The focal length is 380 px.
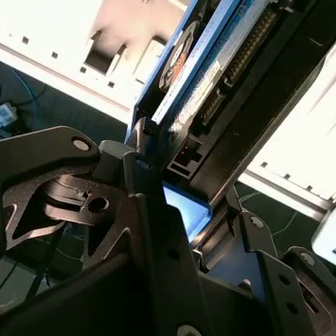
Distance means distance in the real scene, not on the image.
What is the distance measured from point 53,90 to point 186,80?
133.8 centimetres

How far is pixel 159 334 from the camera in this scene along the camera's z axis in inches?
2.52

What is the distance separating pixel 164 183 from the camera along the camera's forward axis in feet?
0.426

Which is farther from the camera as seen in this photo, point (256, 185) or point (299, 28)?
point (256, 185)

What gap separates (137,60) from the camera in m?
0.462

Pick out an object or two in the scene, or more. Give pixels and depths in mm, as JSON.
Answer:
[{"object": "disk", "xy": [224, 81], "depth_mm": 117}]

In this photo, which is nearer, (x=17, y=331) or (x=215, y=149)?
(x=17, y=331)

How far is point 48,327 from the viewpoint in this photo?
6.1cm

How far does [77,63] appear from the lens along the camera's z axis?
0.477 m

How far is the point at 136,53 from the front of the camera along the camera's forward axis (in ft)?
1.501

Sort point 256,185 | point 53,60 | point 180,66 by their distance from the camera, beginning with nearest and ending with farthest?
point 180,66, point 53,60, point 256,185

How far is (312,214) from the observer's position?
0.578 meters

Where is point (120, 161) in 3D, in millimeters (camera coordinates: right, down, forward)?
(-15, -2, 120)

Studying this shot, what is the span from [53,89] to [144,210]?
1.388 m

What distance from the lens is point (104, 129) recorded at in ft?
4.756

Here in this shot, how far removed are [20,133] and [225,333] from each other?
1.509m

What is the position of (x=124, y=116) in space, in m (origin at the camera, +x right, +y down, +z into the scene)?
(-0.060, -0.071, 0.512)

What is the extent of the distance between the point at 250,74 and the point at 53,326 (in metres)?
0.089
